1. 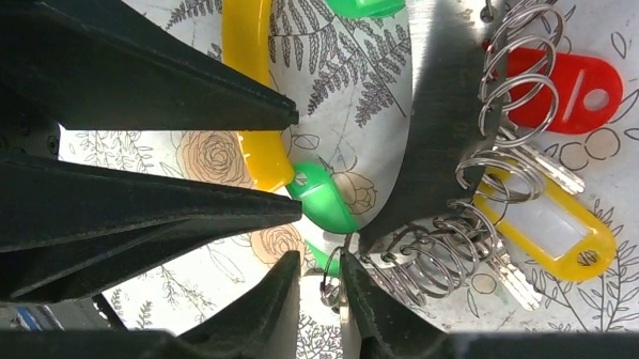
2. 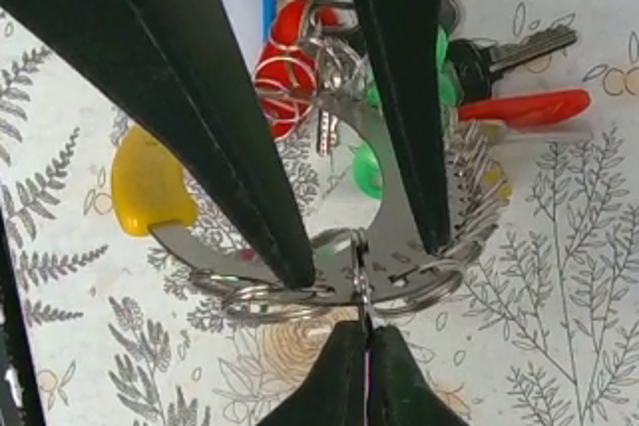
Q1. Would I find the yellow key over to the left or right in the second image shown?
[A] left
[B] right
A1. [A]

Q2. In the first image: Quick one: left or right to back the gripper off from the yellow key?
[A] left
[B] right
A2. [A]

